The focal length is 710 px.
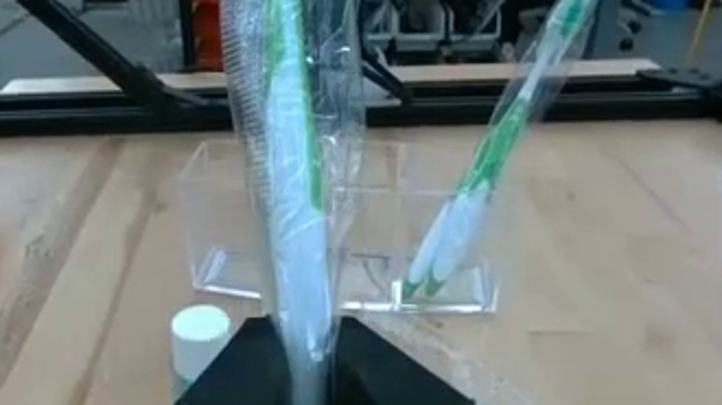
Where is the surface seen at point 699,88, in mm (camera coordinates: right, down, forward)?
(295, -101, 700)

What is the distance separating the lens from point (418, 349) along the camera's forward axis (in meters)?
0.385

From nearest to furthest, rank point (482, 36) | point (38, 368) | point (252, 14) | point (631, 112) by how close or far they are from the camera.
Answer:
1. point (252, 14)
2. point (38, 368)
3. point (631, 112)
4. point (482, 36)

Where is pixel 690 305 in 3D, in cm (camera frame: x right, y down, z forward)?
(18.1, 5.8, 43.6)

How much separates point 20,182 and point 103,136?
0.355 feet

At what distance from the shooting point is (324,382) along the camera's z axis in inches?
3.71

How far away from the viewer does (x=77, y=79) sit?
74.8 centimetres

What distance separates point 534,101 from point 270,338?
34.2 centimetres

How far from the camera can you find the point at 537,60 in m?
0.408

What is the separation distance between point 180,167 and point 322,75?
473 mm

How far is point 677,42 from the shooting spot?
3.556 meters

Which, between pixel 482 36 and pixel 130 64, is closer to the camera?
pixel 130 64

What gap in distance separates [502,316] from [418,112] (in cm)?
29.0

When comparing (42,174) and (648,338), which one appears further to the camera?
(42,174)

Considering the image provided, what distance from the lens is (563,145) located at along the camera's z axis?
63.4 centimetres

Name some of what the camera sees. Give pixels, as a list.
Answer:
- cup (342,222)

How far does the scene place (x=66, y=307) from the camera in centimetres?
39.9

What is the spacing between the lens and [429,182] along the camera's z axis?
0.565 metres
